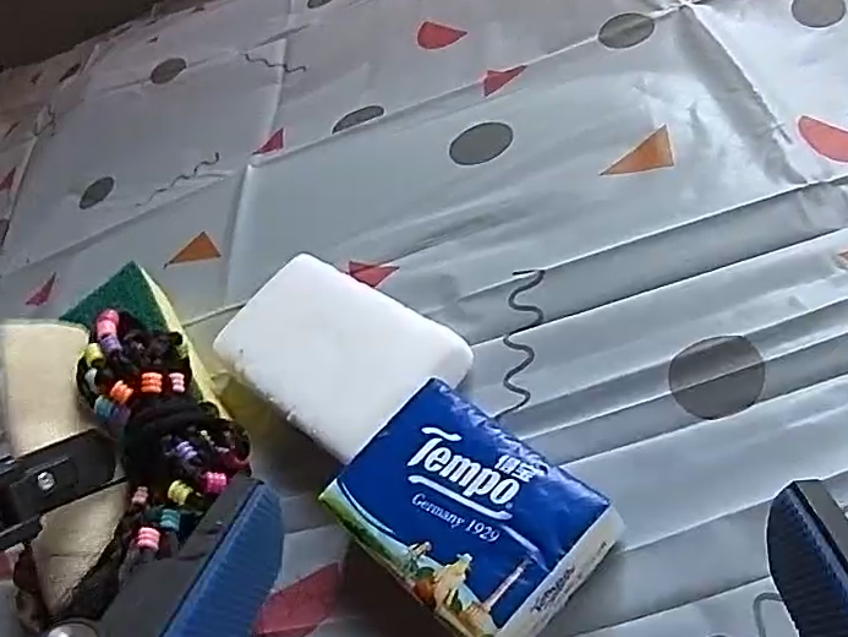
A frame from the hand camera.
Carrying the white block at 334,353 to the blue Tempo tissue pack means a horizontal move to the right in the frame.
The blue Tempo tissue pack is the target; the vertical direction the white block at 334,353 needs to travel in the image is down.
